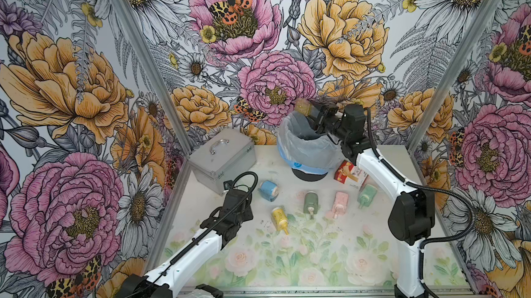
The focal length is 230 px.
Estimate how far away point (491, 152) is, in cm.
78.4
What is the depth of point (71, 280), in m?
0.602
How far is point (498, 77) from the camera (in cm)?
75.7
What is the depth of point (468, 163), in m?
0.880
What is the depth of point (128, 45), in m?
0.818
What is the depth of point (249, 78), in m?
0.983
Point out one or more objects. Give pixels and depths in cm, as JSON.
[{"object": "yellow pencil sharpener", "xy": [280, 219], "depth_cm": 88.2}, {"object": "pink pencil sharpener", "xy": [339, 207], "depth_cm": 93.8}, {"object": "mint green pencil sharpener", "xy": [366, 196], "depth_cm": 96.1}, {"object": "dark green pencil sharpener", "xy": [311, 206], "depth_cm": 92.8}]
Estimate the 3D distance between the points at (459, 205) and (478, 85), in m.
0.454
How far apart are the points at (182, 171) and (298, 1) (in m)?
0.922
